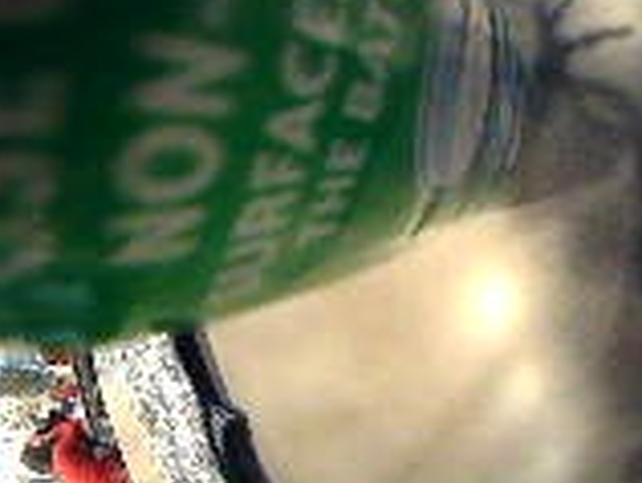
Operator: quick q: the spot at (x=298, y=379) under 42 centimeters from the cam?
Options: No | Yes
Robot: Yes
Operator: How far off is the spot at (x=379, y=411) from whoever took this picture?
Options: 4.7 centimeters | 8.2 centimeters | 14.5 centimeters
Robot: 14.5 centimeters
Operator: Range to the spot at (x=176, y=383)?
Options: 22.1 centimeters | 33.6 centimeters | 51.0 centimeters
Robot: 22.1 centimeters
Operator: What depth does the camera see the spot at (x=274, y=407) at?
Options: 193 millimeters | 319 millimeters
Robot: 193 millimeters
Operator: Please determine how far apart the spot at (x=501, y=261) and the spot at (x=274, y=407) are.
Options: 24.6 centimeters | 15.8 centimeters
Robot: 15.8 centimeters
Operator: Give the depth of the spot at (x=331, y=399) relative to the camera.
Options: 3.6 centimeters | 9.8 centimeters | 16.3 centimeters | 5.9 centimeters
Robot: 16.3 centimeters
